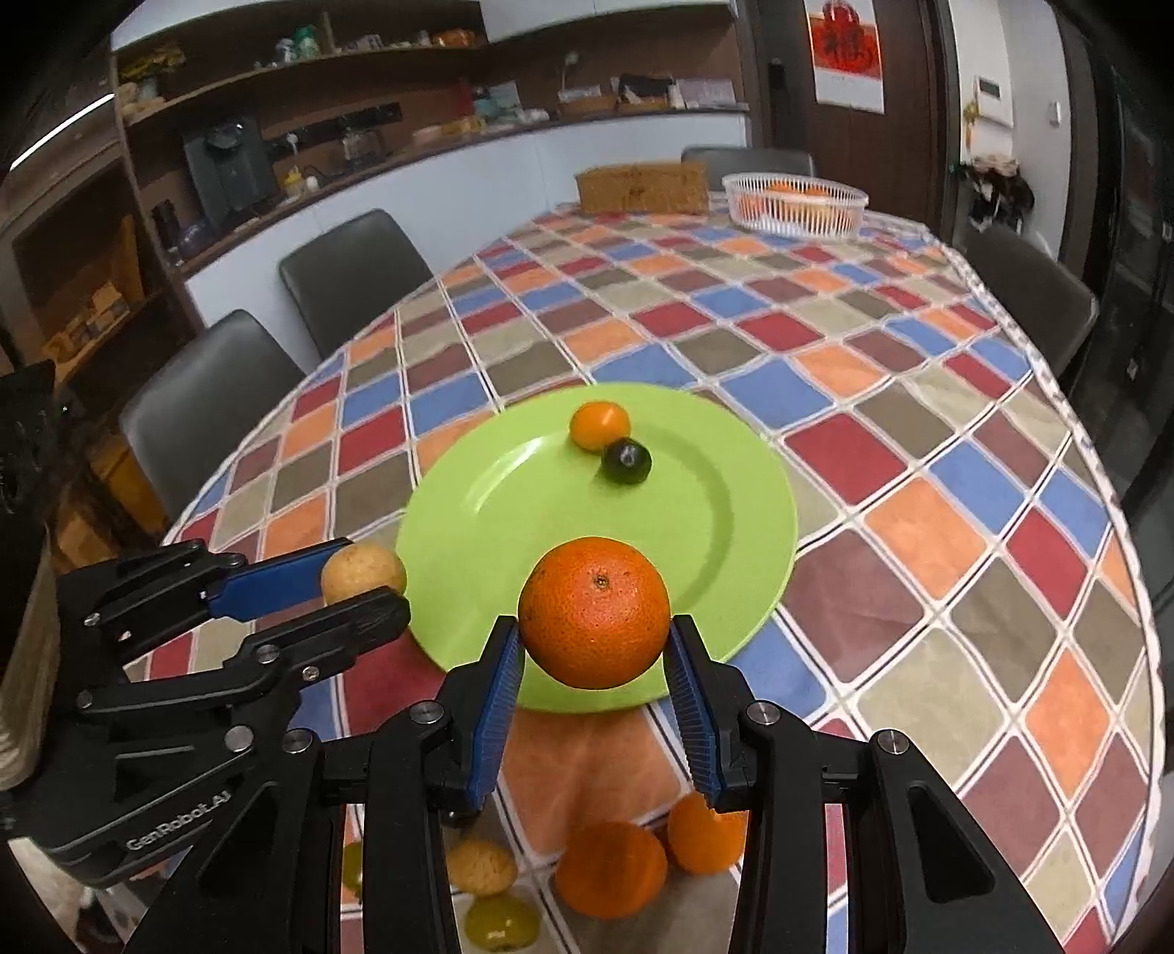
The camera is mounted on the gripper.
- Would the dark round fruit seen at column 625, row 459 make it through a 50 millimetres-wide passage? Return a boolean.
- True
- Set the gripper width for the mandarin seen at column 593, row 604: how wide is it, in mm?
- About 38 millimetres.
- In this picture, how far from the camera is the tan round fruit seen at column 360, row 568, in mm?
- Looks like 133 millimetres.
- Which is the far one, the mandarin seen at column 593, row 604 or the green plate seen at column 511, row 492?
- I think the green plate.
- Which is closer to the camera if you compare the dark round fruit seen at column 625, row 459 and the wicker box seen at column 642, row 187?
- The dark round fruit, it seems.
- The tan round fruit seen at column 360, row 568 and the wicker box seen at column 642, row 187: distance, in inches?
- 33.8 inches or so.
